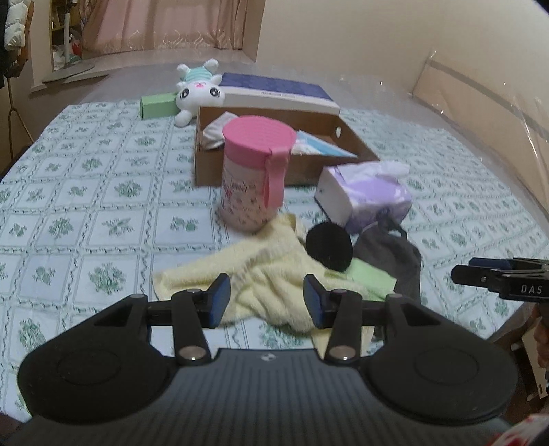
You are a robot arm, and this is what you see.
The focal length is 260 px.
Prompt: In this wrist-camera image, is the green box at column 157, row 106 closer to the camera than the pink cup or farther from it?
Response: farther

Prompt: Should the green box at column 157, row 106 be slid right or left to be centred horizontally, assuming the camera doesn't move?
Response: right

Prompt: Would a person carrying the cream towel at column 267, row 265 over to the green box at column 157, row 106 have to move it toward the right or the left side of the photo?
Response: left

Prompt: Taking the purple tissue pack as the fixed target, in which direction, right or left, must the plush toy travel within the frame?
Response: right

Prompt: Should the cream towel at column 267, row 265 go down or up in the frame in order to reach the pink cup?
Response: up

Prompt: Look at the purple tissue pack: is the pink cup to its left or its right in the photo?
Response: left

